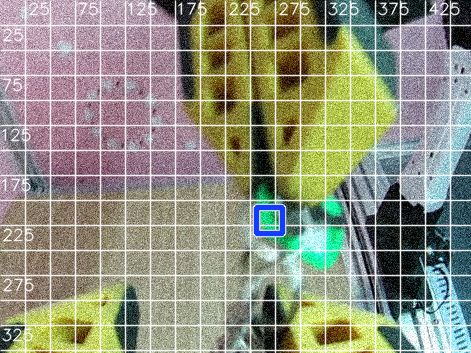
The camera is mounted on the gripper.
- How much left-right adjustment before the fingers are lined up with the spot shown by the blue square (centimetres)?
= right by 1.3
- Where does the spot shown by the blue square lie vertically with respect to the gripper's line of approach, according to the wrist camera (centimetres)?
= up by 3.3
